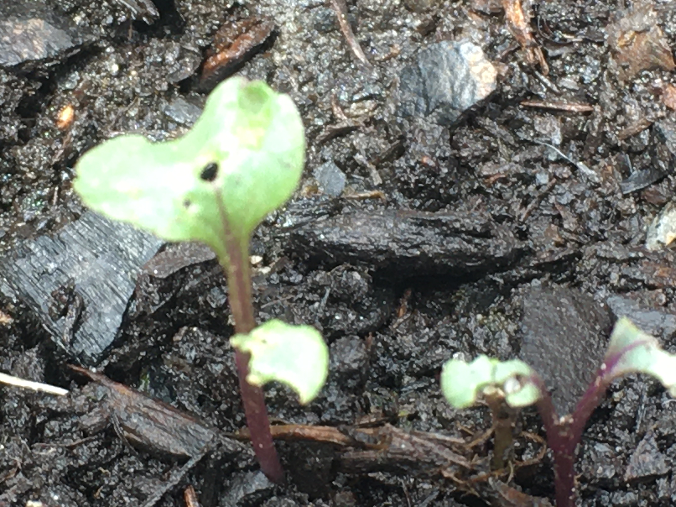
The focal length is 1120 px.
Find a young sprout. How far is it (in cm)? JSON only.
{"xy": [222, 218], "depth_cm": 9.6}
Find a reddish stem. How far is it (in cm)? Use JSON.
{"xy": [241, 360], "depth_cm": 10.7}
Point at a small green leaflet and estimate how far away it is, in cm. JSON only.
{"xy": [286, 357], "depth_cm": 9.6}
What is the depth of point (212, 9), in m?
0.152
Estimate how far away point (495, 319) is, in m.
0.133
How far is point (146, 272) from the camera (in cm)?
13.2
